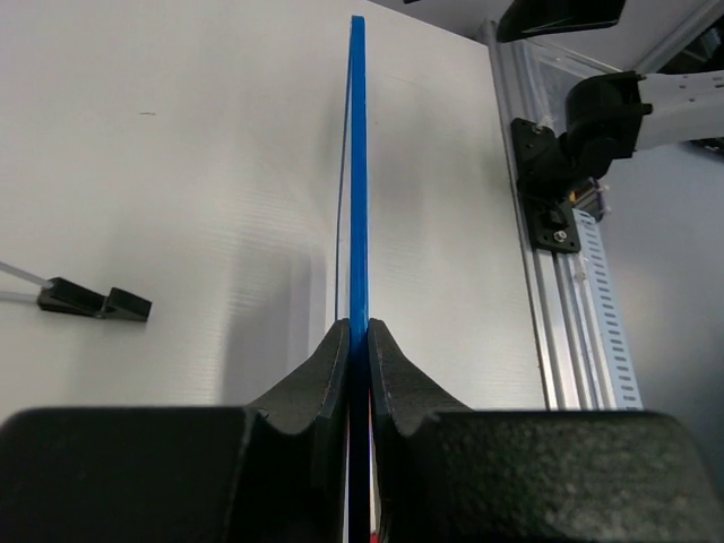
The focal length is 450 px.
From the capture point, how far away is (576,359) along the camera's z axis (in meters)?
0.48

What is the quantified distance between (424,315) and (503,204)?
0.20 meters

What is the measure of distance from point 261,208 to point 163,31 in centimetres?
22.9

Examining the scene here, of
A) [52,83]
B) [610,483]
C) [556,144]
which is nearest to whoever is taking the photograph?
[610,483]

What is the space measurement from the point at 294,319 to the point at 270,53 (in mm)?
316

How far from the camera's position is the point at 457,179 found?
528 mm

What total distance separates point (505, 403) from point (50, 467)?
0.44 metres

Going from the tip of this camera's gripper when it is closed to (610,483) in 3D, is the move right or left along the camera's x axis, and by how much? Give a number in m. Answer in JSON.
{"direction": "right", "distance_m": 0.019}

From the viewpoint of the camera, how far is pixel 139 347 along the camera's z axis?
1.090 ft

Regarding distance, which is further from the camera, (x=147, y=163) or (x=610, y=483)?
(x=147, y=163)

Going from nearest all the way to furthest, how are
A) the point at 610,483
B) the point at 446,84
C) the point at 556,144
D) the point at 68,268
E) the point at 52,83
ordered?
the point at 610,483, the point at 68,268, the point at 52,83, the point at 556,144, the point at 446,84

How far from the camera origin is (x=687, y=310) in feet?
1.93

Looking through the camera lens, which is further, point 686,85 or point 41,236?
point 686,85

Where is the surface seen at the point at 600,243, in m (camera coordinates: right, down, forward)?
(0.307, -0.045, 0.575)

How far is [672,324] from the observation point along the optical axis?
1.857 feet

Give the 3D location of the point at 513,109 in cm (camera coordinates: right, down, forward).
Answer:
(21.0, -24.1, 62.7)

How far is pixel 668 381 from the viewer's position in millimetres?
521

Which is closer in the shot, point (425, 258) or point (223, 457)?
point (223, 457)

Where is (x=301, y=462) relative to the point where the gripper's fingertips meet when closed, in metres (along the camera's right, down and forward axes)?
(-0.005, 0.003, -0.101)

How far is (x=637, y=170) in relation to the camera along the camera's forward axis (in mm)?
681

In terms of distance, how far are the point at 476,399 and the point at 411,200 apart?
0.717ft

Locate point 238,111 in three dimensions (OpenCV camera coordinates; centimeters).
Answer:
(-13.0, -17.1, 45.2)

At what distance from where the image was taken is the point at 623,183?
25.69 inches

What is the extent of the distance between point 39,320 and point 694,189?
88.9 cm

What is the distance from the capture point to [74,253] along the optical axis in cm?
34.2

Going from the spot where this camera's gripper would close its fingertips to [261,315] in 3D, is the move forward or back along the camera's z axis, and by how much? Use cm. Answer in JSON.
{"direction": "forward", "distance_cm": 22.7}

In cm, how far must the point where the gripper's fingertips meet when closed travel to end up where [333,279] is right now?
26.6
